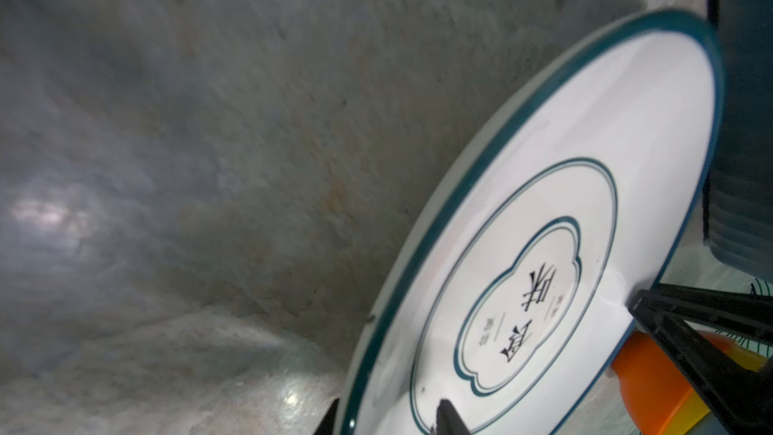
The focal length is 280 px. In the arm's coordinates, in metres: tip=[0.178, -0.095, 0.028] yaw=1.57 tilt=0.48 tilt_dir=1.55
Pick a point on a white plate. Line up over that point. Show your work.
White plate: pixel (548, 227)
Spot straight below the gripper: (389, 414)
Error right in the image ≈ 0.075 m
Error up in the image ≈ 0.045 m
Image right, in the arm's axes = (cos(yaw), sin(yaw)) = (cos(1.57), sin(1.57)) = (0.001, 1.000)
Image up, in the arm's axes = (-sin(yaw), cos(yaw)) = (-1.000, 0.001)
Move = error right * image right + error up * image up = 0.075 * (0.001, 1.000) + 0.045 * (-1.000, 0.001) = (-0.045, 0.075) m
Goal = tip + move = (0.178, -0.095) + (-0.045, 0.075) = (0.133, -0.020) m
Distance to move = sqrt((-0.045)^2 + 0.075^2) = 0.087 m
Lined up before moving (within 0.02 m)? 0.087 >= 0.02, so no
